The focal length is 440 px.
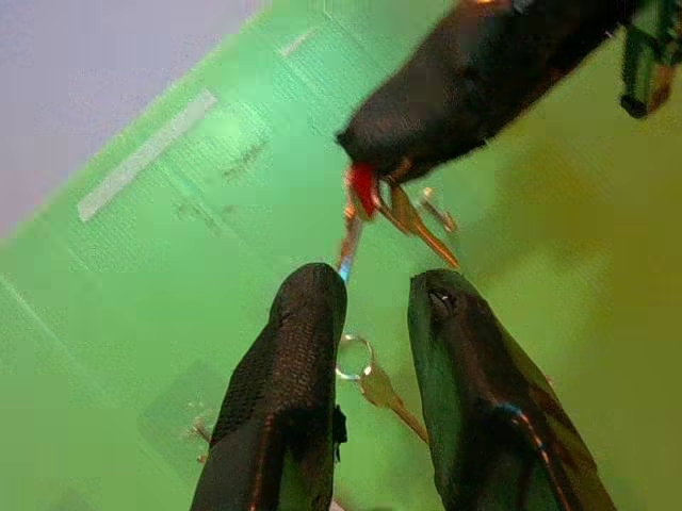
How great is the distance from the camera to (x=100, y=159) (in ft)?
0.776

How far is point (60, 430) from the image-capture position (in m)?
0.227

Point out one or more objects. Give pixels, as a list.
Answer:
- keys (396, 208)

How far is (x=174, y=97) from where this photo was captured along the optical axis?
0.238 meters

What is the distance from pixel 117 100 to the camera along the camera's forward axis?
0.240 metres

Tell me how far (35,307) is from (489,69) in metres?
0.248

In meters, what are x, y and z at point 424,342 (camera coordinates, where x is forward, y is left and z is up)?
(0.082, -0.015, -0.015)

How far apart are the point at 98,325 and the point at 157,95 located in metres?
0.129

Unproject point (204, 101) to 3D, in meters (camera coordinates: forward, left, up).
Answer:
(0.237, 0.077, 0.088)

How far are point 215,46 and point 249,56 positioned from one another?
2.1 cm

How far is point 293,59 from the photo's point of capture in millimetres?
237

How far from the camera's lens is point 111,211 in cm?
23.4

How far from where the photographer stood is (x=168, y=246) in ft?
0.758

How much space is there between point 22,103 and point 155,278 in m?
0.127

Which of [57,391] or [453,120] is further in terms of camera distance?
[57,391]

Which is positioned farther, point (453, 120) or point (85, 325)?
point (85, 325)

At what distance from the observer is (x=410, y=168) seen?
11.5 centimetres
